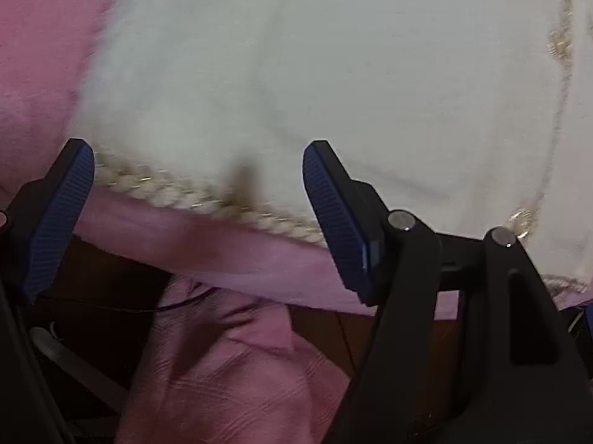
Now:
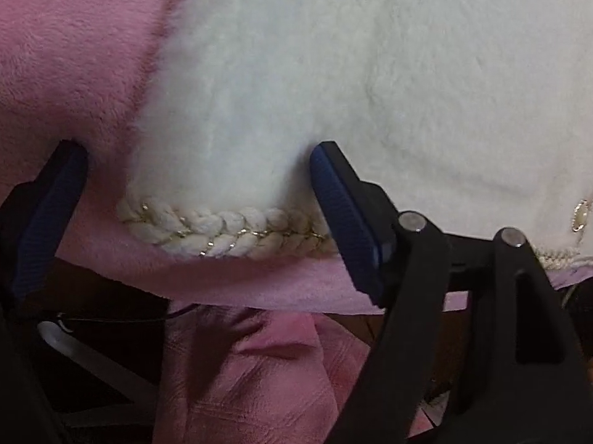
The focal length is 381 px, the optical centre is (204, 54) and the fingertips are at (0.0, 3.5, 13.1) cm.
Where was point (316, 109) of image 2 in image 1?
[210, 93]
